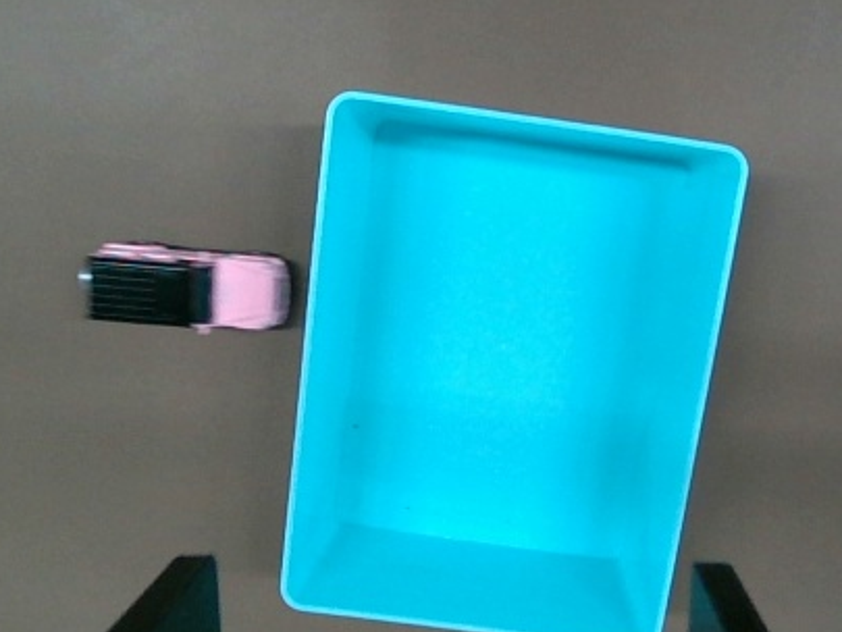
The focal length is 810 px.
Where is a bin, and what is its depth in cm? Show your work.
Location: (531, 129)
Edge pixels: (301, 347), (705, 404)
Size in the image = √((705 − 301)² + (404 − 347)²) = 408 px
Physical size ≈ 24.3 cm
Distance = focal length × physical size ÷ size in the image = 810 × 24.3 ÷ 408 = 48.2 cm
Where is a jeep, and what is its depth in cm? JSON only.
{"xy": [186, 290], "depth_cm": 50.0}
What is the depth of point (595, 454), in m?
0.574
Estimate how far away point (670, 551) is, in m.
0.488
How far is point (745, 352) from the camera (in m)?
0.564
